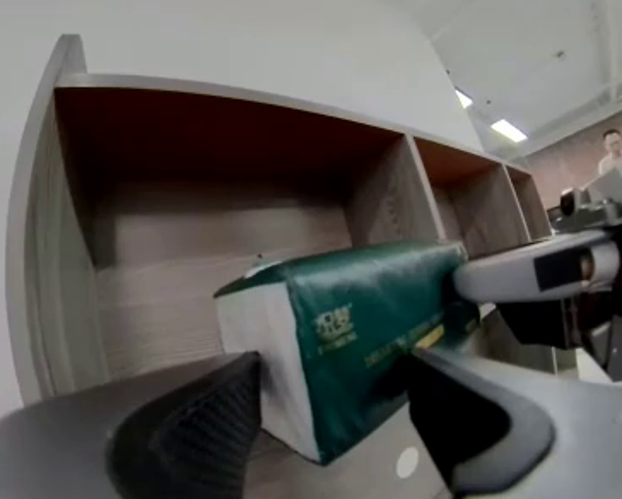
Tell me how far into the scene the surface at (371, 118) sits, measured from the camera. I need it in cm. Return JSON. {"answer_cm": 22.4}
What's the camera's distance to the pack located at (349, 334) in cm? Return JSON. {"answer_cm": 9.2}
i need the depth for the surface at (243, 340)
I need it in cm. Return JSON. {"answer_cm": 10.7}
Measure the straight-line distance from the surface at (424, 40) to the pack located at (349, 334). I need it in cm. Return JSON. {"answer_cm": 120.3}
